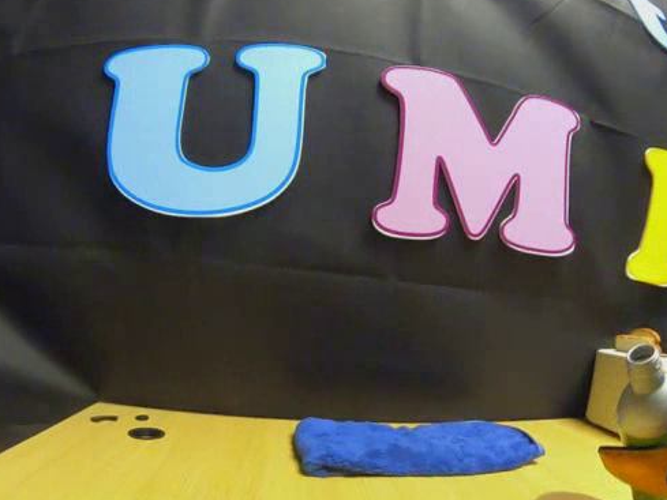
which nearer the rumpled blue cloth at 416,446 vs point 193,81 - The rumpled blue cloth at 416,446
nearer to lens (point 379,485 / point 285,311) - Point 379,485
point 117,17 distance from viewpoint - 23.4 inches
